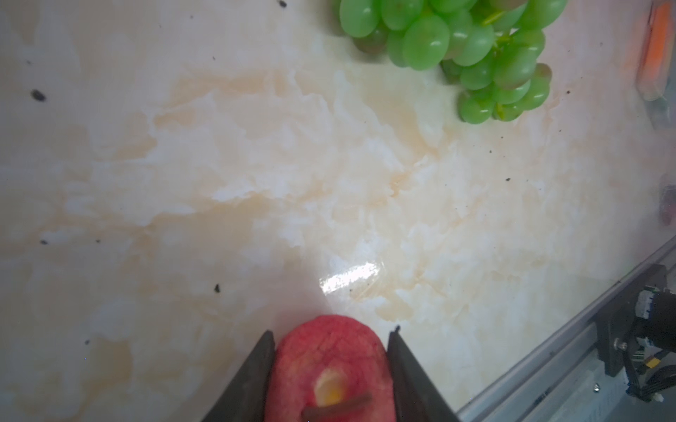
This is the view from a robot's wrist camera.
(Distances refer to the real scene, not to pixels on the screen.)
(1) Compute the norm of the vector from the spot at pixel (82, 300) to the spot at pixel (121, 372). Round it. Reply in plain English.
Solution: The estimated distance from the spot at pixel (121, 372) to the spot at pixel (82, 300) is 0.03m.
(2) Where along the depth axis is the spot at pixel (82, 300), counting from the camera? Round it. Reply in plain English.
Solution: Looking through the camera, the spot at pixel (82, 300) is about 0.09m away.
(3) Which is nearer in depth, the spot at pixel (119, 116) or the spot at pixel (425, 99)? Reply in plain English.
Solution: Between the spot at pixel (119, 116) and the spot at pixel (425, 99), the one more in the foreground is the spot at pixel (119, 116).
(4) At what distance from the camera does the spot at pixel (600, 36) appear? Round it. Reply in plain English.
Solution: The spot at pixel (600, 36) is at a depth of 0.25m.
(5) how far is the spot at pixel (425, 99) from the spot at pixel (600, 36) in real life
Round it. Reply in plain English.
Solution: A string stretched from the spot at pixel (600, 36) to the spot at pixel (425, 99) would measure 0.27m.
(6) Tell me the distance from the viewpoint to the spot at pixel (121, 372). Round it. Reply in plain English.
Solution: The spot at pixel (121, 372) lies at roughly 0.09m from the camera.
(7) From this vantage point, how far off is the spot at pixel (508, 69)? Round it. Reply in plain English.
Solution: In this image, the depth of the spot at pixel (508, 69) is roughly 0.12m.
